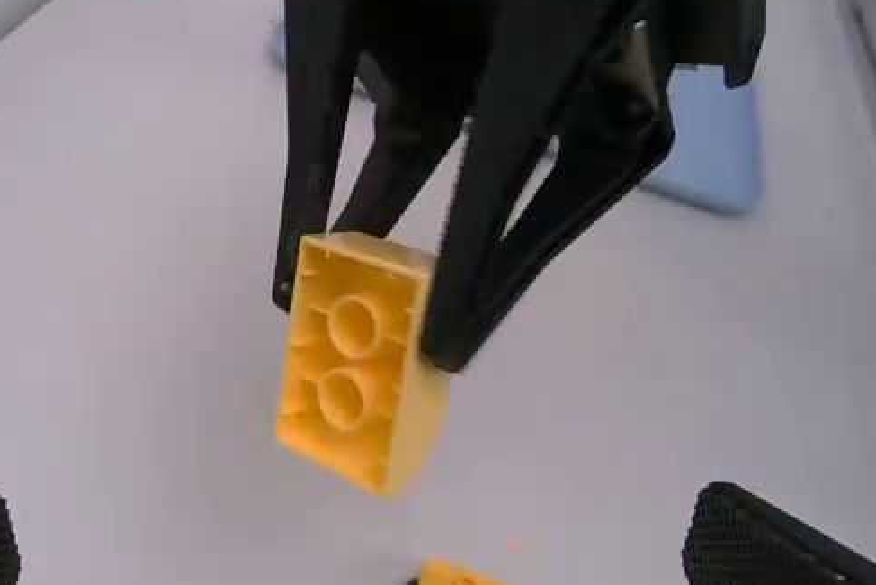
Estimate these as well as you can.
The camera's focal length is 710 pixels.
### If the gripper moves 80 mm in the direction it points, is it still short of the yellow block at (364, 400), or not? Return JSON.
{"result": false}

